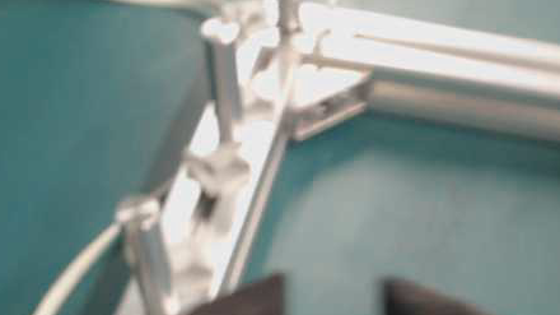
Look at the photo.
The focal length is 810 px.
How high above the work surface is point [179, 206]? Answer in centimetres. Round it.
3

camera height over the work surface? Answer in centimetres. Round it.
26

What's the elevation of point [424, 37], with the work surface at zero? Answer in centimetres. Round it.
3

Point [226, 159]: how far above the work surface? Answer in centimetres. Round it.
4

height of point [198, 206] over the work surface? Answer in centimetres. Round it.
3

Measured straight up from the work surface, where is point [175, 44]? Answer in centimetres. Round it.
0

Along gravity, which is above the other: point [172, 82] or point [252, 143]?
point [252, 143]

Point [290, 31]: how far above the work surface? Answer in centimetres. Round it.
3

